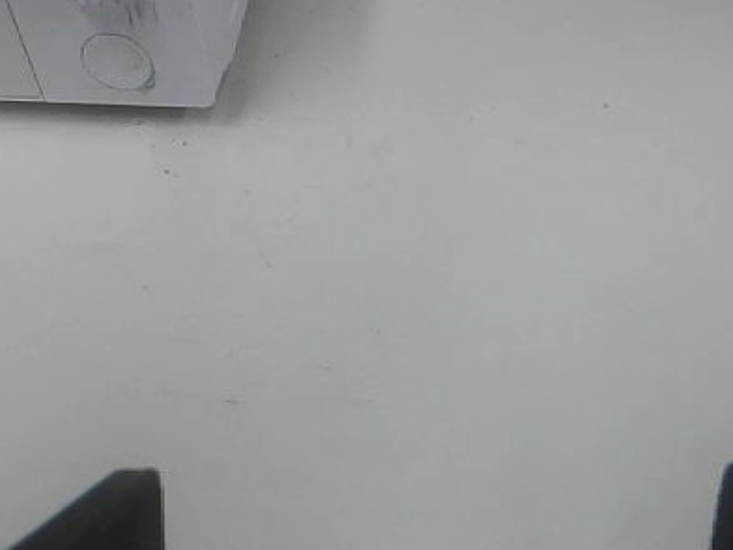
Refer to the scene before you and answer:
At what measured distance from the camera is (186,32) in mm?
489

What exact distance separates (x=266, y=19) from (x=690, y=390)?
35.9cm

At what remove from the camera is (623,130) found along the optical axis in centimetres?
52.8

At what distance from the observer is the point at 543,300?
44.4 centimetres

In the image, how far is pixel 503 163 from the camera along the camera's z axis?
51.1 cm

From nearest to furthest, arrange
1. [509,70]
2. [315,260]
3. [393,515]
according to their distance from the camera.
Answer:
[393,515], [315,260], [509,70]

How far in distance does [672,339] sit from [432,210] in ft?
0.46

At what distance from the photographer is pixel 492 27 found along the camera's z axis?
23.47 inches

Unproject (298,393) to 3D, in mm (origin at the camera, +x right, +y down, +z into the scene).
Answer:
(-30, 52, 415)

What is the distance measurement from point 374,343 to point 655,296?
0.14 metres

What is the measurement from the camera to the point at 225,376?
1.387 ft

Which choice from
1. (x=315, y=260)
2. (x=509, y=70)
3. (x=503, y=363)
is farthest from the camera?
(x=509, y=70)

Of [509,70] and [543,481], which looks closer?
[543,481]

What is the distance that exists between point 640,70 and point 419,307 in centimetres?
23.3

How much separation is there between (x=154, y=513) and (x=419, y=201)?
38.6cm

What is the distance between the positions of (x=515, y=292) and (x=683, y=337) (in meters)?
0.08

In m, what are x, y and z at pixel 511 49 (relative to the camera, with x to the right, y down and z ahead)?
(0.091, -0.141, 0.581)

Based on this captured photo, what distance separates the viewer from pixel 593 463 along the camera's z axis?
1.257 ft

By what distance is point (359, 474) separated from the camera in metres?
0.39

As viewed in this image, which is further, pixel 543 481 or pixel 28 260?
pixel 28 260

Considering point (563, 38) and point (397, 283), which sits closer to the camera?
point (397, 283)

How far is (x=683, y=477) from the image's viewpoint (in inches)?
14.82

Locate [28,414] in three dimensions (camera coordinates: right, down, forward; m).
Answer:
(-0.144, 0.060, 0.414)
